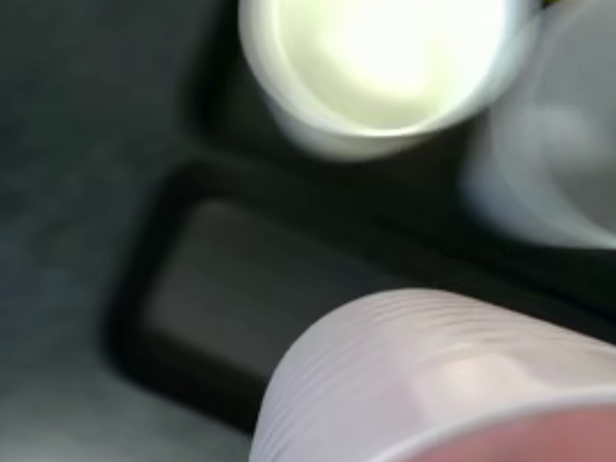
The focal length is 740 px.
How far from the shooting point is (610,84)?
0.893 ft

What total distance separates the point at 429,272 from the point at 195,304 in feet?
0.309

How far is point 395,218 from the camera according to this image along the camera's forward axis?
306 mm

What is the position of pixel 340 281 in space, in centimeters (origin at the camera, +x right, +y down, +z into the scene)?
(1.2, 2.1, 29.9)

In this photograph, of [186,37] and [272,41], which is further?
[186,37]

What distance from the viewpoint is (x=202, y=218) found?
0.981 ft

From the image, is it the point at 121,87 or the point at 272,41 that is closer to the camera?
the point at 272,41

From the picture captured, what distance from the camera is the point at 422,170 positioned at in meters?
0.310

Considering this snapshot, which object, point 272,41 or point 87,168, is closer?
point 272,41

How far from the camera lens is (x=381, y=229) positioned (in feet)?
1.000

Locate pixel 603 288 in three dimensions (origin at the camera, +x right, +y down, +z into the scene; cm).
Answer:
(11.5, 2.4, 30.8)

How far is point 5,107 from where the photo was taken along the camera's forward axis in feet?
0.997

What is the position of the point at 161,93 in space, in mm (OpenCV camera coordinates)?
(-62, -57, 309)

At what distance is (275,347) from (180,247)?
56 millimetres

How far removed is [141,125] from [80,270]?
0.066 m

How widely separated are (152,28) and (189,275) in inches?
4.17

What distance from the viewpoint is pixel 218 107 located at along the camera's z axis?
30.9 centimetres

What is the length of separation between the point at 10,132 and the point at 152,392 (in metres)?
0.126

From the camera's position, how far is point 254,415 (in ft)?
0.951

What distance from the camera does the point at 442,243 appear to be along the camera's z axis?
30.6 centimetres

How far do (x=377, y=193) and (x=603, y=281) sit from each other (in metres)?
0.096
